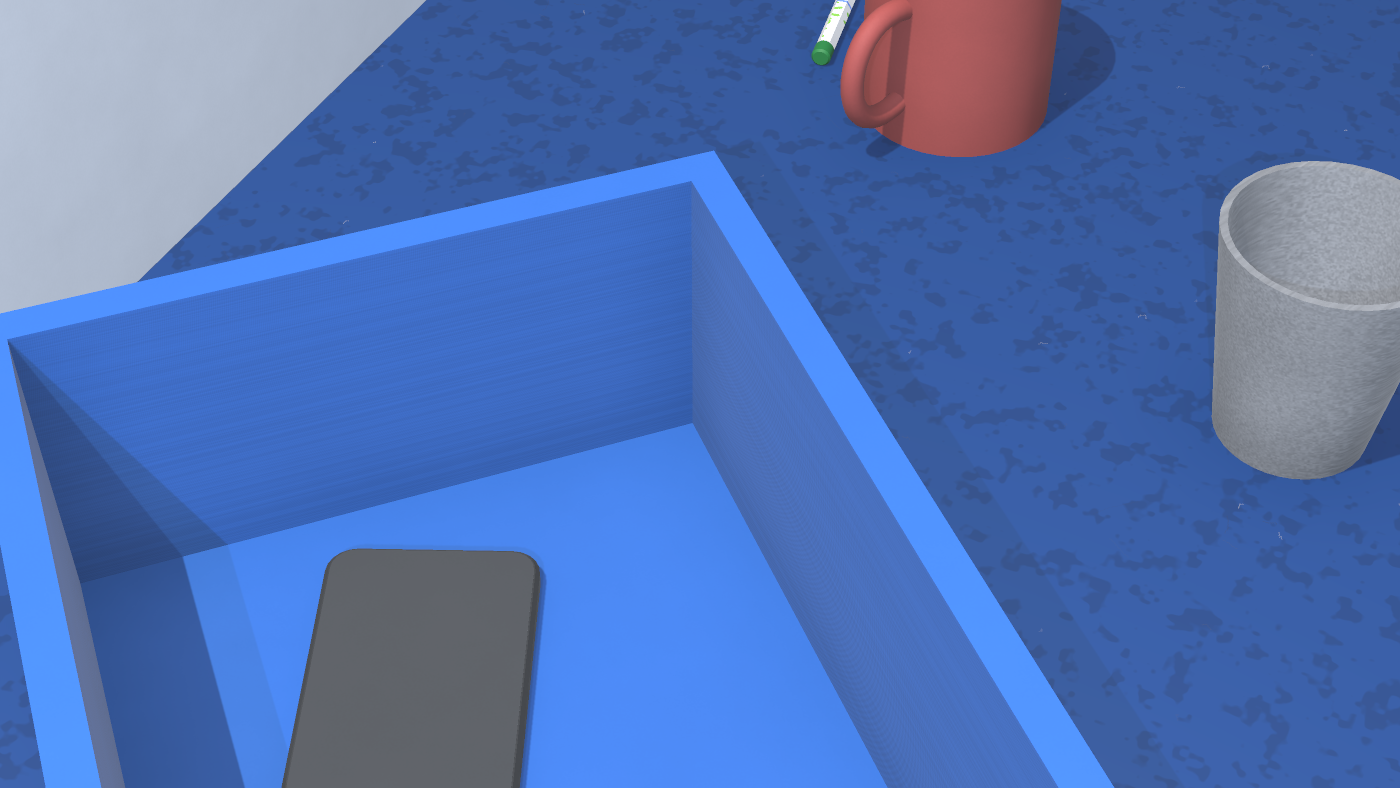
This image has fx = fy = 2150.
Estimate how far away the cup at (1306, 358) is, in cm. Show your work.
Real size ≈ 11.8 cm
Edges: (1302, 478), (1314, 161)
Size in the image = √((1314 - 1302)² + (478 - 161)²) = 317 px
Depth = focal length · real size / size in the image = 2150 · 11.8 / 317 = 80.0 cm
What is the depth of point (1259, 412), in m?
0.787
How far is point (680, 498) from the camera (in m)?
0.795
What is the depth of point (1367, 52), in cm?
101.0
